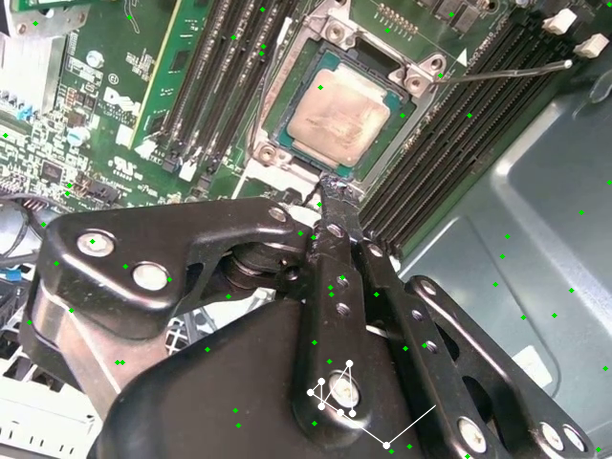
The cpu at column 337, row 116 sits 19 centimetres from the camera.
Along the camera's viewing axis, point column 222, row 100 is 20 centimetres out.
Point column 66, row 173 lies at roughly 23 centimetres from the camera.
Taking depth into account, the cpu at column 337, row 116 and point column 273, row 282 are 11 centimetres apart.
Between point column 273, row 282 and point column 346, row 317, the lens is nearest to point column 346, row 317.
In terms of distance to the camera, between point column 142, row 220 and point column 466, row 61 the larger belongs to point column 466, row 61.
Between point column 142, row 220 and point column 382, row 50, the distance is 15 centimetres.
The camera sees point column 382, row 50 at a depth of 18 centimetres.
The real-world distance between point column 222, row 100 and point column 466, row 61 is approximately 12 centimetres.
